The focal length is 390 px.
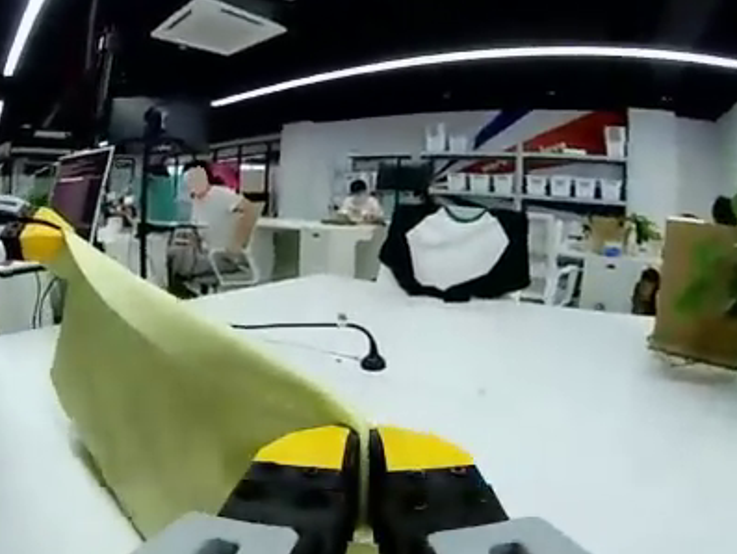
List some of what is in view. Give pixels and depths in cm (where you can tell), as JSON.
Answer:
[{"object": "garment", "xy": [166, 389], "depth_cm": 16.2}, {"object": "white table", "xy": [555, 417], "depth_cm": 41.7}, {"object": "black cable", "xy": [318, 326]}, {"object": "black-and-white shirt", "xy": [453, 250], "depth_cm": 116.7}, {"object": "brown box", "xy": [689, 296], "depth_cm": 46.1}]

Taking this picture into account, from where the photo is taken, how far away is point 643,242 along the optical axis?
249.5cm

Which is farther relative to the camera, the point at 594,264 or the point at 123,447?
the point at 594,264

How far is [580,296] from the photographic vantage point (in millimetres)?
2503

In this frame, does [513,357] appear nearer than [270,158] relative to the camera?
Yes

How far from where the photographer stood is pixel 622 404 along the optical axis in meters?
0.426

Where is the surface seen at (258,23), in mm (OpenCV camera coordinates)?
(-918, -2096, 2677)

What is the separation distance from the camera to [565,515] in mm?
251

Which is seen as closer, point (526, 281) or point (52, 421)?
point (52, 421)

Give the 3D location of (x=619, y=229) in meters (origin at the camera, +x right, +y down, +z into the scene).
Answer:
(1.878, -0.322, 2.491)

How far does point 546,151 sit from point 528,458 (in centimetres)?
497.7

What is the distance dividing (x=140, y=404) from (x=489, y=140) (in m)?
5.556

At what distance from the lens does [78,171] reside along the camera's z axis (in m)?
0.779

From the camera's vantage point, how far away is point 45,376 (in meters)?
0.391

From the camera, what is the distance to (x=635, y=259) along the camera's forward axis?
7.611ft

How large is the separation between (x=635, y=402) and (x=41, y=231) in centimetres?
69.1

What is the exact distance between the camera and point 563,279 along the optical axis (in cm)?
234.0

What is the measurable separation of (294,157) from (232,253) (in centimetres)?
412.1
